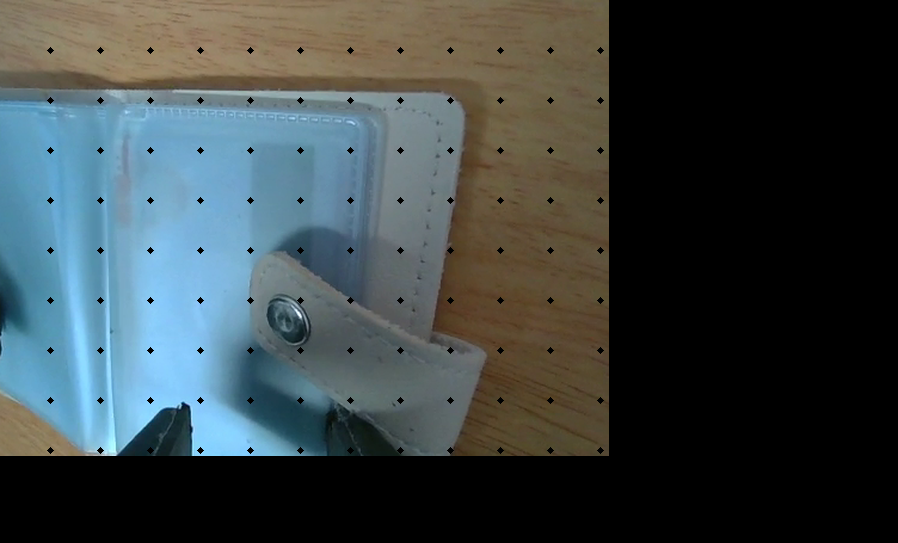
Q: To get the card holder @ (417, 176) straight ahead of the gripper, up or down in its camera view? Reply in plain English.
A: Shift up, then it points at the card holder @ (417, 176).
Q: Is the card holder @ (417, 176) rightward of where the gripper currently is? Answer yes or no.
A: yes
